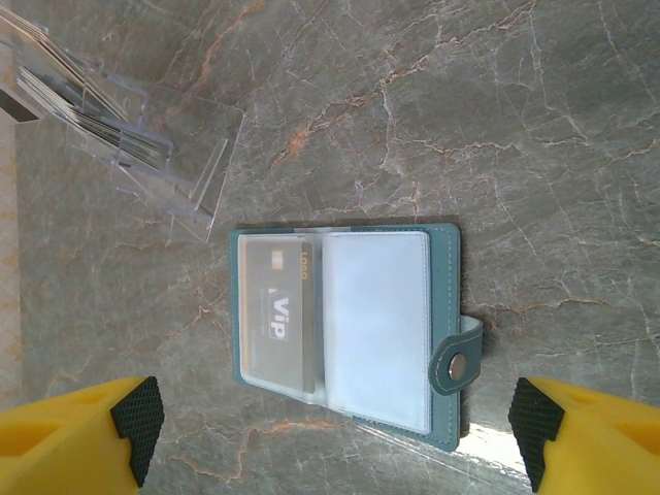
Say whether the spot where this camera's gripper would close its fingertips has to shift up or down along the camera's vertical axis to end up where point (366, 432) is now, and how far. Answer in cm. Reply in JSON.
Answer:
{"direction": "down", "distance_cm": 6.7}

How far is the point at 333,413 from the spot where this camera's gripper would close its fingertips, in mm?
152

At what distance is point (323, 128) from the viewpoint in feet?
0.752

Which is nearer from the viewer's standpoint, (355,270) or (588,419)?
(588,419)

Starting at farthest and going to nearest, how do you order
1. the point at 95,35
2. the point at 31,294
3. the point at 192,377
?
1. the point at 31,294
2. the point at 95,35
3. the point at 192,377

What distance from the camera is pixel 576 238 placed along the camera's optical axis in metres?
0.155

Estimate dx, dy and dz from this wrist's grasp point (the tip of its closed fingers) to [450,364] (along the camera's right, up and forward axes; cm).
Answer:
(4.5, -1.2, 6.3)

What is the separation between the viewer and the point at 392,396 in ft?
0.646

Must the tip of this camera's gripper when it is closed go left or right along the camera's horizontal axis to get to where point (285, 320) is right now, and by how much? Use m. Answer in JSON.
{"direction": "left", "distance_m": 0.029}

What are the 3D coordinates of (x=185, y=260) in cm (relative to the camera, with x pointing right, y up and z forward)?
(-11.8, -1.3, 31.8)

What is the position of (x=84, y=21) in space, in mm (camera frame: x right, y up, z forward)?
(-260, 232, 415)

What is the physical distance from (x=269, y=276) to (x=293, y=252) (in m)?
0.025

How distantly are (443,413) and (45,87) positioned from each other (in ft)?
0.851

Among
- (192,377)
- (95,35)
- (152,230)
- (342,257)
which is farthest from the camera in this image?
(95,35)

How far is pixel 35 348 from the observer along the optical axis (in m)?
0.546

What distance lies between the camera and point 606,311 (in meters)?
0.150

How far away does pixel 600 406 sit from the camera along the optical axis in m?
0.073

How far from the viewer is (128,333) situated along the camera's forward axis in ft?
1.250

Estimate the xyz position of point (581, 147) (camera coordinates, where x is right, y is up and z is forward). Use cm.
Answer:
(9.5, 3.7, 15.3)

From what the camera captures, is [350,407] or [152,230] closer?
[350,407]

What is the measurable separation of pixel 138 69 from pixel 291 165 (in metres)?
0.209

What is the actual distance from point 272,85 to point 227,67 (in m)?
0.050

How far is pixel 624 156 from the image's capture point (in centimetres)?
14.5

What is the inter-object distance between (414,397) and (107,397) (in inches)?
5.72

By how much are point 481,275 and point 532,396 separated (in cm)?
9.9

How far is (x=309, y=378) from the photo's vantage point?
227mm

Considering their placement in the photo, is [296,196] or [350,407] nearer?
[350,407]
